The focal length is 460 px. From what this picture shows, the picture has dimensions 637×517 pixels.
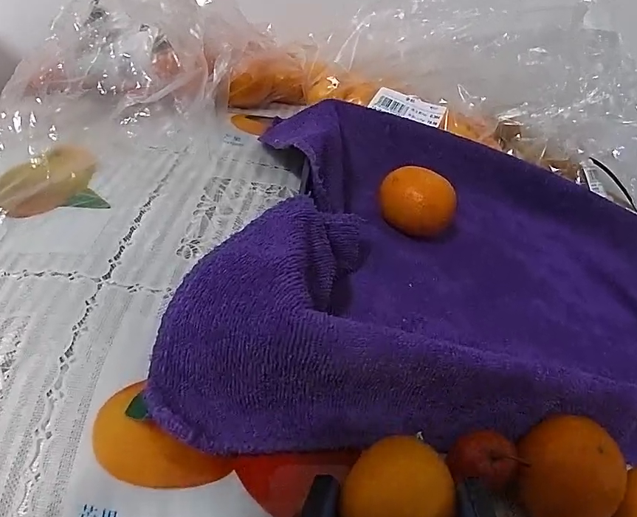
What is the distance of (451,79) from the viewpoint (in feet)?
1.205

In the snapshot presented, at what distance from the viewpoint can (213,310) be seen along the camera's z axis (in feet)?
0.415

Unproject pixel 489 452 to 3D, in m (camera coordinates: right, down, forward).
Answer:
(0.051, 0.058, 0.121)

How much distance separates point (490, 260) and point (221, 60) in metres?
0.226

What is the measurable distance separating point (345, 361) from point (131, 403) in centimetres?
6.7

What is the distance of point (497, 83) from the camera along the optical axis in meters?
0.371

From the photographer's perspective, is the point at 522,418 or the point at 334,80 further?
the point at 334,80

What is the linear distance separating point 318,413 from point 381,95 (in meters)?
0.291

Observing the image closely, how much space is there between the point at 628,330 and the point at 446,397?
174 millimetres

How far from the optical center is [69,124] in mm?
226

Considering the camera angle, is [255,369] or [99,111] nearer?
[255,369]

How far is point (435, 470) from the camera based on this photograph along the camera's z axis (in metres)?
0.099

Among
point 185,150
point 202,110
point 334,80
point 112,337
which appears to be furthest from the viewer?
point 334,80

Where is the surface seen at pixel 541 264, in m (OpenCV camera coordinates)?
(0.131, -0.001, 0.249)

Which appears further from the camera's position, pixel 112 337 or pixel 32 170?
pixel 32 170

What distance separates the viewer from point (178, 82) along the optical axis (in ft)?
0.858

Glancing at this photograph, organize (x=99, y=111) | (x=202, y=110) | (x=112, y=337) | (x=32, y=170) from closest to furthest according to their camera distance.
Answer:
1. (x=112, y=337)
2. (x=32, y=170)
3. (x=99, y=111)
4. (x=202, y=110)

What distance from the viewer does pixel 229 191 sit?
0.238 metres

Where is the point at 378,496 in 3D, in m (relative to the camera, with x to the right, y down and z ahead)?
(0.013, 0.054, 0.093)

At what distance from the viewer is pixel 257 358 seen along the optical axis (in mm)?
121

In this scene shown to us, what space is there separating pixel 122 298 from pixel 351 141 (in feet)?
0.557

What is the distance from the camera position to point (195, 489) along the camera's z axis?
0.359 feet

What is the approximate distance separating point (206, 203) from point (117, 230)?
0.048m
